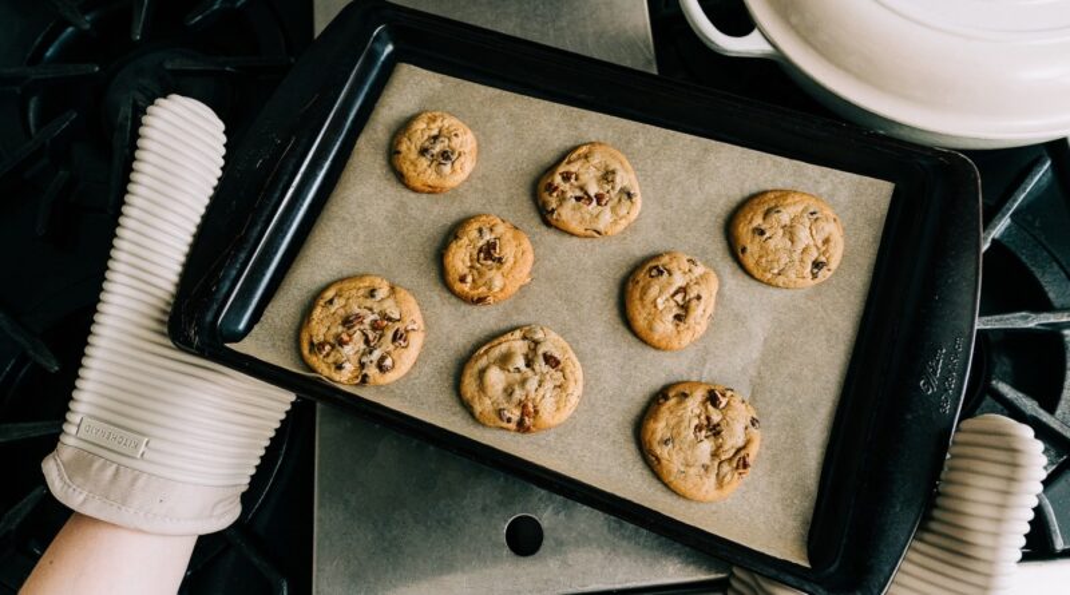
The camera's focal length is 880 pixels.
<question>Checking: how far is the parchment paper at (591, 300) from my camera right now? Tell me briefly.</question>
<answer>Approximately 58.5 cm.</answer>
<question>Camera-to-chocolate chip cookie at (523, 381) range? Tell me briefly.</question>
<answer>It's 55.9 cm away.</answer>
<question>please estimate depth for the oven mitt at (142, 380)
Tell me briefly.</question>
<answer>Depth: 57.2 cm.</answer>
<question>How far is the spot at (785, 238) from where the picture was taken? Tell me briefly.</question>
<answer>The camera is 56.6 cm from the spot at (785, 238).</answer>
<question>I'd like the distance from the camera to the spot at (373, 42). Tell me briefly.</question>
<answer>The depth is 61.1 cm.</answer>
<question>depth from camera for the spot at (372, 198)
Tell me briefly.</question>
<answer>Somewhere near 60.8 cm.</answer>
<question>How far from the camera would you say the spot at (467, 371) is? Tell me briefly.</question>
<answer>Roughly 56.9 cm from the viewpoint.</answer>
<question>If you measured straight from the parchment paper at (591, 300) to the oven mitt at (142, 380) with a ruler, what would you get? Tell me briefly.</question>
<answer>It's about 29.9 cm.</answer>
